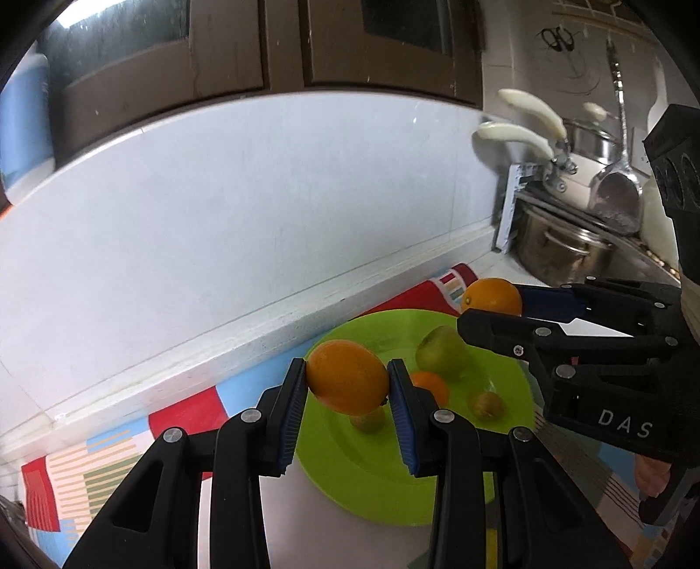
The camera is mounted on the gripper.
Work out whether the spot at pixel (x=248, y=374) or the spot at pixel (x=211, y=209) is the more distant one.
Answer:
the spot at pixel (x=248, y=374)
Which has more distance from the camera: the spot at pixel (x=459, y=361) or the spot at pixel (x=539, y=159)?
Answer:
the spot at pixel (x=539, y=159)
Estimate the camera's range to the spot at pixel (x=463, y=258).
Answer:
39.3 cm
